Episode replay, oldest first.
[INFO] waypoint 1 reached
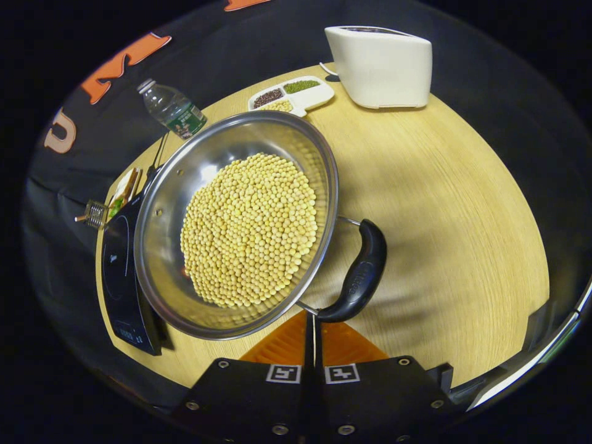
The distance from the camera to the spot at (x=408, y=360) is 5.2 centimetres.
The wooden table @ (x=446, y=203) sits 15.7 centimetres from the camera.
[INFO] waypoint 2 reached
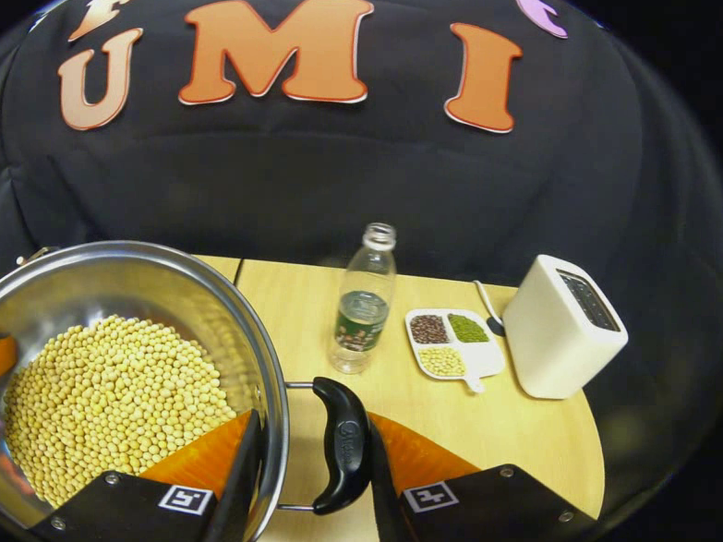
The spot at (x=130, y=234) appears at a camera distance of 56.5 centimetres.
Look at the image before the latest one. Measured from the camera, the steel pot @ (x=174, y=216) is 24.6 centimetres away.
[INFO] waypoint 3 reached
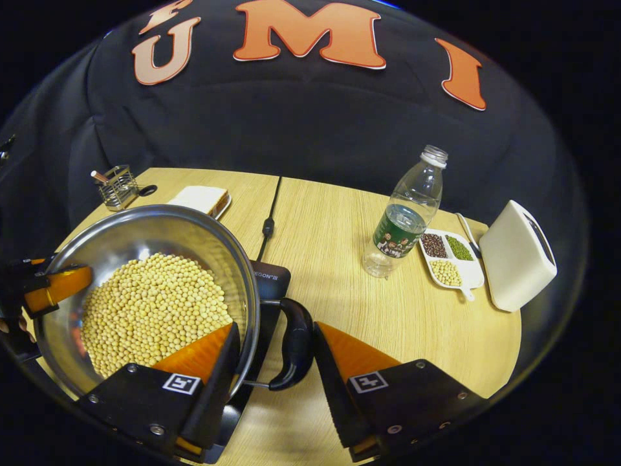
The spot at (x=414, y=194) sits 20.2 centimetres from the camera.
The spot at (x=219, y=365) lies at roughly 7.7 centimetres from the camera.
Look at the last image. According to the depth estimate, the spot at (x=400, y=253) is 25.7 centimetres from the camera.
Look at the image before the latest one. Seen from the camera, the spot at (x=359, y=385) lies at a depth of 33.8 centimetres.
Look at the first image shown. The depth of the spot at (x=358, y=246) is 17.6 centimetres.
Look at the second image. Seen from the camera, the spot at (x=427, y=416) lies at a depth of 30.5 centimetres.
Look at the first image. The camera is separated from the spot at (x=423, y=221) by 16.1 centimetres.
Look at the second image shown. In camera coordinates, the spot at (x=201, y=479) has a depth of 6.2 centimetres.
